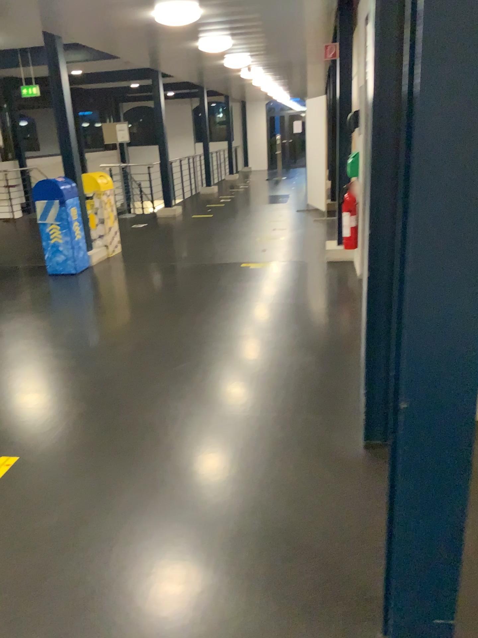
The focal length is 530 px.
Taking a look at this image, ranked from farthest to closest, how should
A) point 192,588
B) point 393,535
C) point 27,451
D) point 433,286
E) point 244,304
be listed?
point 244,304 → point 27,451 → point 192,588 → point 393,535 → point 433,286

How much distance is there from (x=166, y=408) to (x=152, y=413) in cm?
9

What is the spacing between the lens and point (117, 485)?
2.31 meters

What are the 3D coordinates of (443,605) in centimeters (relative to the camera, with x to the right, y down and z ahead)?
(53, 76, 137)

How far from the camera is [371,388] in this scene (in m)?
2.39

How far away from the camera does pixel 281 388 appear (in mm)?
3104

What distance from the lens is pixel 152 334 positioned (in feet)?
13.3

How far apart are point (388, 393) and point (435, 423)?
1.18 metres

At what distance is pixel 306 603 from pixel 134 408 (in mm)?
1549

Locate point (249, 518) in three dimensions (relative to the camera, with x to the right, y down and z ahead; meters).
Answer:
(0.04, 0.81, 2.07)

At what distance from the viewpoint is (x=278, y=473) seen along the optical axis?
2.34 m

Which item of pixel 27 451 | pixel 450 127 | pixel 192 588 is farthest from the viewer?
pixel 27 451

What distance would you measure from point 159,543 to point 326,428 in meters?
1.05

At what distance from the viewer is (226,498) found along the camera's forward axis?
86.3 inches

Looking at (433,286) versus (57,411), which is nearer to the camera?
(433,286)

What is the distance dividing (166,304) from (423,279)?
3.75 m

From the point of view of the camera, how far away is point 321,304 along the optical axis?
178 inches

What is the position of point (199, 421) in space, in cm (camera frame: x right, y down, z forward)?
(-21, 58, 281)

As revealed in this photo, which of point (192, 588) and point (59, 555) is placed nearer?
point (192, 588)

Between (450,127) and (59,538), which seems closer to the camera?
(450,127)

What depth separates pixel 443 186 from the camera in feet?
3.36

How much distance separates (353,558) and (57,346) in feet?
9.04

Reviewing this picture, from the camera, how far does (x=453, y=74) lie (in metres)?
0.96
